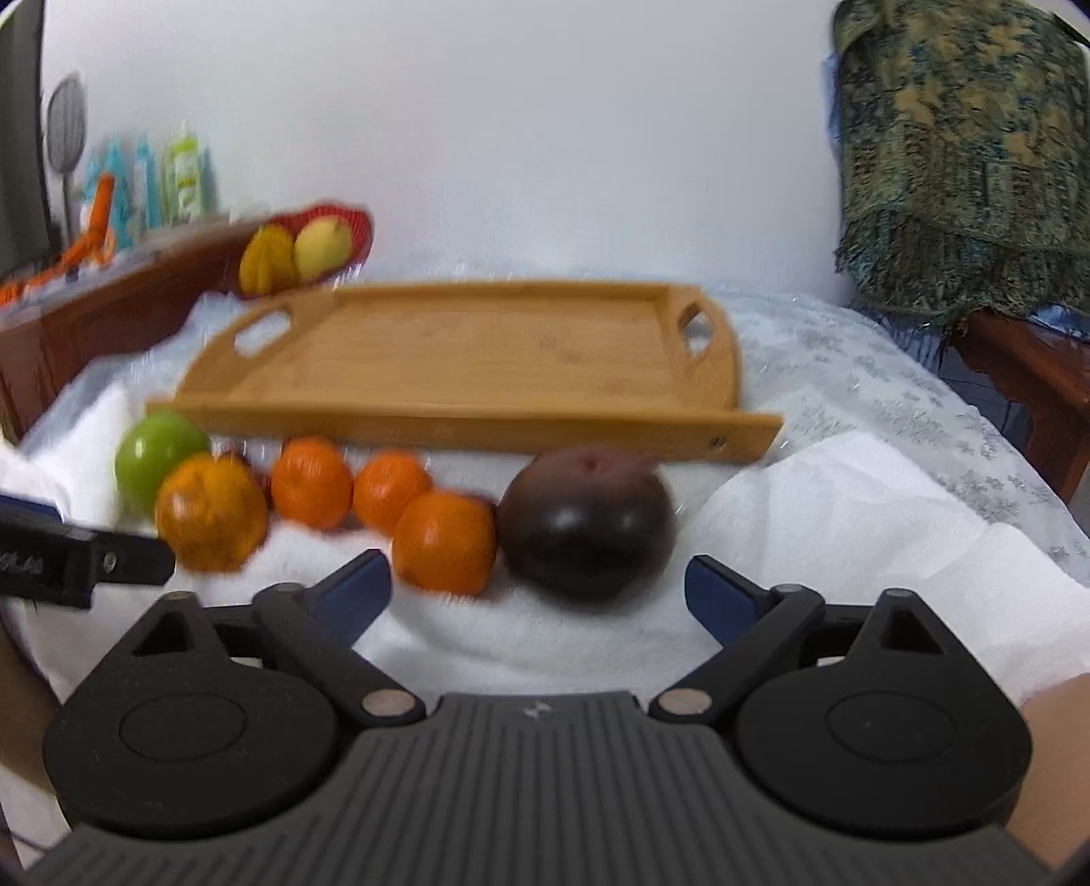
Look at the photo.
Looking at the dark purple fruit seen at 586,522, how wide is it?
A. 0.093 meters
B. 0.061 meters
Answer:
B
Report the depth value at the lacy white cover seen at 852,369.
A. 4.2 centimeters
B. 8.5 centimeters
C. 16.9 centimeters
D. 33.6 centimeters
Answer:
D
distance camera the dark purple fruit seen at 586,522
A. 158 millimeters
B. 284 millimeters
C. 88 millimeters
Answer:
A
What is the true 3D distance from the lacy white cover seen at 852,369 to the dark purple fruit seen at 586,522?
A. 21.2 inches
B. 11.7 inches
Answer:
B
